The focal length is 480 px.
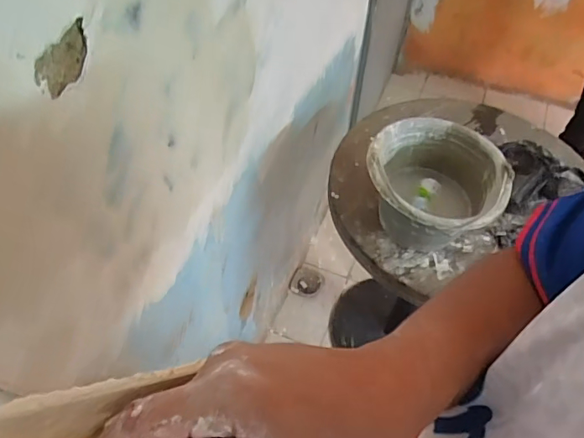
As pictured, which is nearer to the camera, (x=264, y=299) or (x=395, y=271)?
(x=395, y=271)

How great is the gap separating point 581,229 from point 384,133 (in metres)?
0.630

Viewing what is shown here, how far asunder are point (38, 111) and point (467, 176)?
77.0cm

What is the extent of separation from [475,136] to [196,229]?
1.793 ft

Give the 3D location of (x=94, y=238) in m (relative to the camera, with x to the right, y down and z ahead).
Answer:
(-0.235, 0.023, 0.572)

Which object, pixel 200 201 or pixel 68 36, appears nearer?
pixel 68 36

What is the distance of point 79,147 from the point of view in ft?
1.602

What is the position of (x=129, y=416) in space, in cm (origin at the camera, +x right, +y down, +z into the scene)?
(-6.7, 8.1, 19.9)

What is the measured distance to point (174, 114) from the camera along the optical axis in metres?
0.613

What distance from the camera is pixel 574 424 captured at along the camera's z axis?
212 millimetres

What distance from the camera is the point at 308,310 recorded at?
1714 mm

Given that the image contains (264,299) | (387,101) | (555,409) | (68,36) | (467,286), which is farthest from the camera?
(387,101)

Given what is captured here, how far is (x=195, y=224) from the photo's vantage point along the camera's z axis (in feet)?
2.756

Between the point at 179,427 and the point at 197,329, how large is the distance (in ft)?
2.875

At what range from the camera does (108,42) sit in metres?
0.464

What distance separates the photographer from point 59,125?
45.5 centimetres

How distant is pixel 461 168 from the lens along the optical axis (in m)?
0.945

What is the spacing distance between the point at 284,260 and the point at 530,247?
4.537 ft

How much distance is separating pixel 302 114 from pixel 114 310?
96.2cm

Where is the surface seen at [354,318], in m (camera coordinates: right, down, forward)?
(0.221, 0.351, 1.703)

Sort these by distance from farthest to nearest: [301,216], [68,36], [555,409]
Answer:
[301,216] → [68,36] → [555,409]

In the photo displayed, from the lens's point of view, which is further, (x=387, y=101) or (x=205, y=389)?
(x=387, y=101)

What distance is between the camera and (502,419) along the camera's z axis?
0.874 feet
